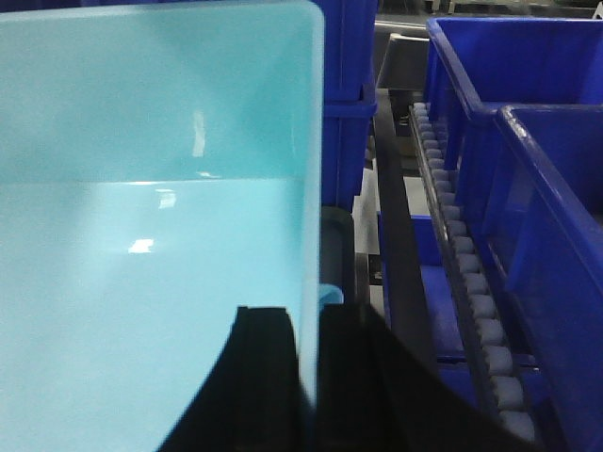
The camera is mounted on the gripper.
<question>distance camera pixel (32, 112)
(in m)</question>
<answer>0.219</answer>
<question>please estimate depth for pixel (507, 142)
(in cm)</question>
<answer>48.4</answer>
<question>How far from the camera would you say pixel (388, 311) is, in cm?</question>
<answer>49.4</answer>
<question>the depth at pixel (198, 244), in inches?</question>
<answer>9.0</answer>
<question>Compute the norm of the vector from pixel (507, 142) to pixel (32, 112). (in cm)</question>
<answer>42.8</answer>
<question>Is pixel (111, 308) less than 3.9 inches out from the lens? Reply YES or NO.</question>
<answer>NO</answer>
